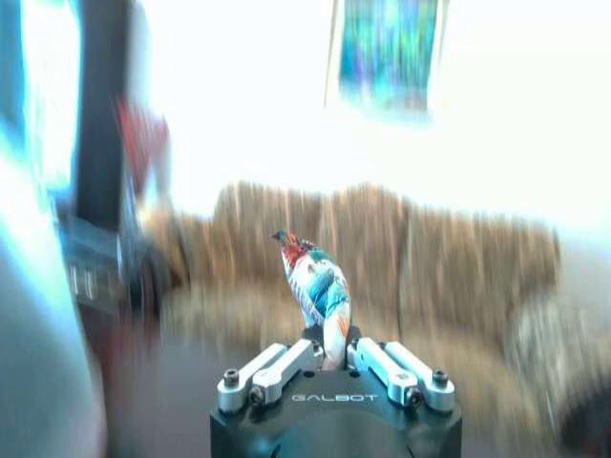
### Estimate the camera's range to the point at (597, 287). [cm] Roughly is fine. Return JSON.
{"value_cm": 174}

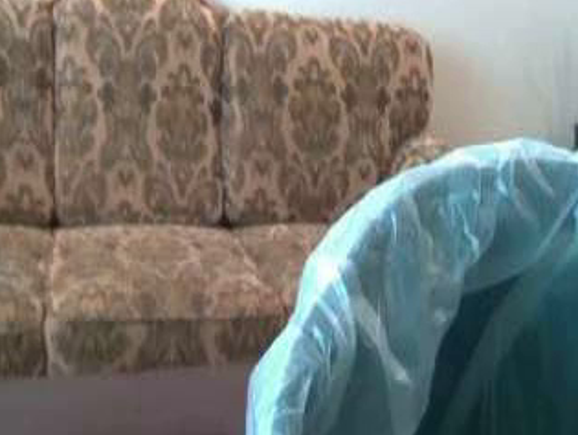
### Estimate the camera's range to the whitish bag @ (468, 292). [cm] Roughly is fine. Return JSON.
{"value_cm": 30}

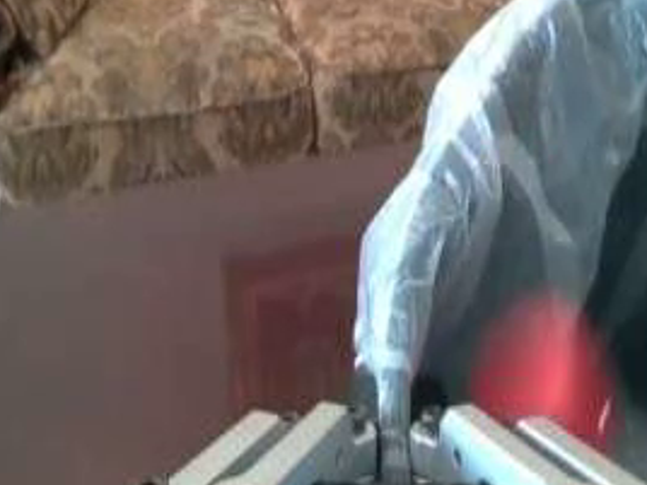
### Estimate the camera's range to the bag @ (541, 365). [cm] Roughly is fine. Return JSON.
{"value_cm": 26}

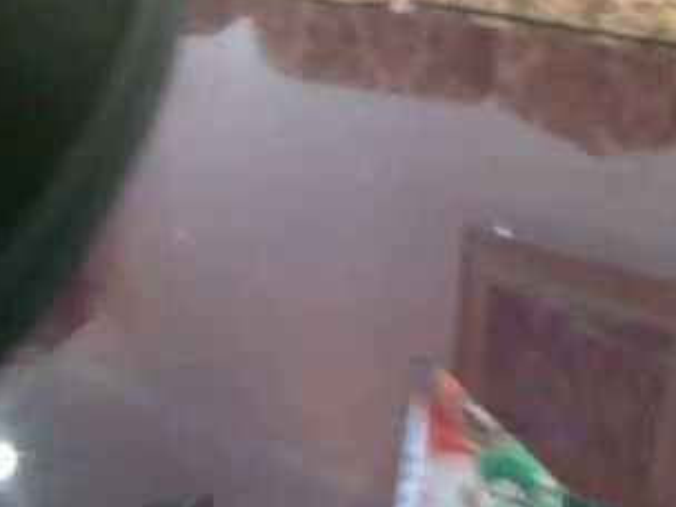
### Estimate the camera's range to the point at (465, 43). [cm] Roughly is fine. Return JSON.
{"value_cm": 87}

